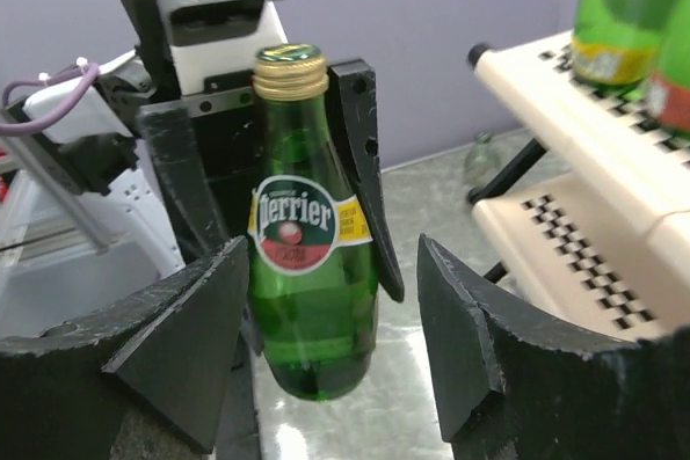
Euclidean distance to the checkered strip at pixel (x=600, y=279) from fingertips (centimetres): 42.7
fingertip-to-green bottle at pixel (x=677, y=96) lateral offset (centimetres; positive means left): -22.5
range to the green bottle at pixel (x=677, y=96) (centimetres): 30.1
